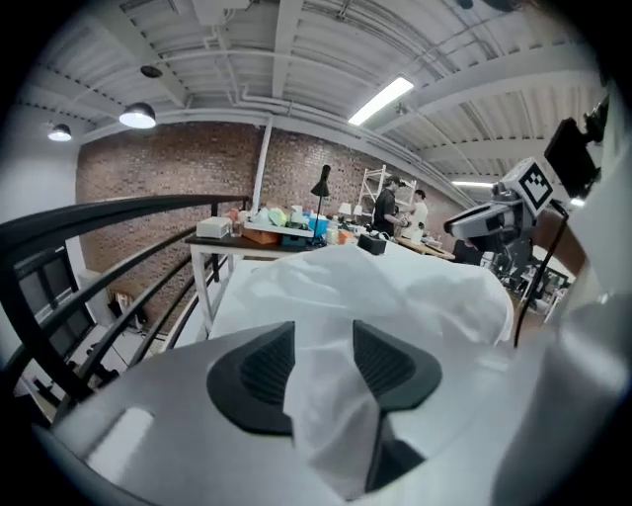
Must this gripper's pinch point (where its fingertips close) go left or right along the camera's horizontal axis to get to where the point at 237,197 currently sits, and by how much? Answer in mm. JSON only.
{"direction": "left", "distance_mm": 1144}

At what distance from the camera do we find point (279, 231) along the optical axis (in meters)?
0.771

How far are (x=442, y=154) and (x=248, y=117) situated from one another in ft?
13.290

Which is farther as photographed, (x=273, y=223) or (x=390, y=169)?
(x=390, y=169)

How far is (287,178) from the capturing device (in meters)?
2.648

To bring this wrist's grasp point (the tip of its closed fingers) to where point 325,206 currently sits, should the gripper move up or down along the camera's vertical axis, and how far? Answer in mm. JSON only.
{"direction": "up", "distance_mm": 955}

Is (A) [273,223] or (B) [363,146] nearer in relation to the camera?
(A) [273,223]

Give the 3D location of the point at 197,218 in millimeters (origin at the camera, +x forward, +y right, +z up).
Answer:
(2366, -2347, 587)

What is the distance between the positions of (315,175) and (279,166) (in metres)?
0.704

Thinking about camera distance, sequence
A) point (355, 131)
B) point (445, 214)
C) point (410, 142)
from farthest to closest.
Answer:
point (445, 214) → point (410, 142) → point (355, 131)

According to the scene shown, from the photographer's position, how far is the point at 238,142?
2.188 m

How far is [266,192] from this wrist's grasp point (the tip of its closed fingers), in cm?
292.7

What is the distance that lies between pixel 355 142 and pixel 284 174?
1.632 m

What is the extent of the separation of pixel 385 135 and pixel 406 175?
114.1 cm

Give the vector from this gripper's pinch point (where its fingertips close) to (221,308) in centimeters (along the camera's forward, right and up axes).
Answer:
(17.9, -22.8, -8.0)

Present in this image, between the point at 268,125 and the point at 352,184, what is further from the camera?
the point at 352,184

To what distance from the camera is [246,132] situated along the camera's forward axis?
2167 millimetres

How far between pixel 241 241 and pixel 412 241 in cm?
227.7

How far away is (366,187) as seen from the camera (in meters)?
2.925

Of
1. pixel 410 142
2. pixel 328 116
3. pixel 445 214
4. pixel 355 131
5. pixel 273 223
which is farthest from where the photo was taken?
pixel 445 214

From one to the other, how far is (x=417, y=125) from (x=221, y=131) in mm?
3635

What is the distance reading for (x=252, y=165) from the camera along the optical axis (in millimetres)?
2401

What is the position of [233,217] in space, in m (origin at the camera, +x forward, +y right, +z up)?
(0.931, -0.589, 0.217)

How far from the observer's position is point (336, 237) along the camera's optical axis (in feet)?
3.355

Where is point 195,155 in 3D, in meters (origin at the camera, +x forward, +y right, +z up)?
(2.006, -2.296, 1.733)

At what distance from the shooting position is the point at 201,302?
2.585 ft

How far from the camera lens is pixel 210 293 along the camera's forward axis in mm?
1191
